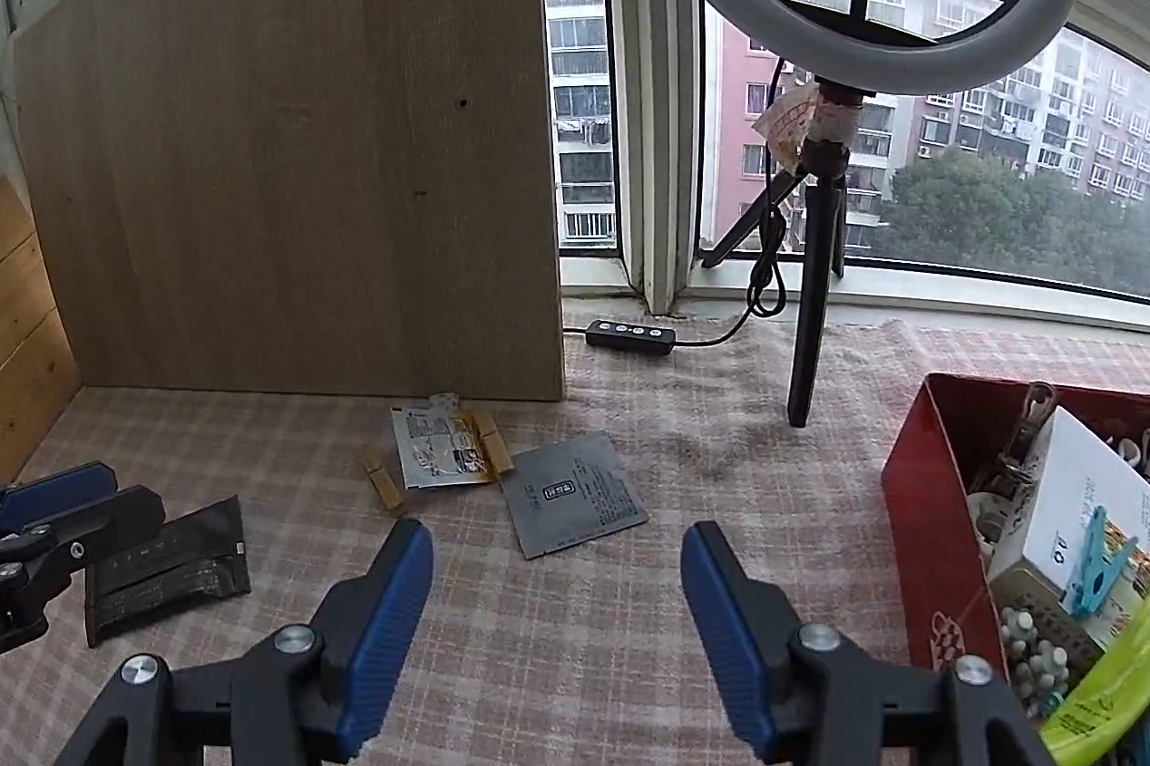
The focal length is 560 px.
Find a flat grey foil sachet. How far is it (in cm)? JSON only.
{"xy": [574, 493], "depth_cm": 32.6}
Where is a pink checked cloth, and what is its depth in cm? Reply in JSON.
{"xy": [554, 688], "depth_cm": 24.3}
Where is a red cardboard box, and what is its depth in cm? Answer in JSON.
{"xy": [930, 507], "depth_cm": 23.0}
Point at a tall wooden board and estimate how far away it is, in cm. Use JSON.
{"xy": [300, 144], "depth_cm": 31.9}
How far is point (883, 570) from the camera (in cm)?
26.6
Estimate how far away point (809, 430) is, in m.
0.351
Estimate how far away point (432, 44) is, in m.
0.281
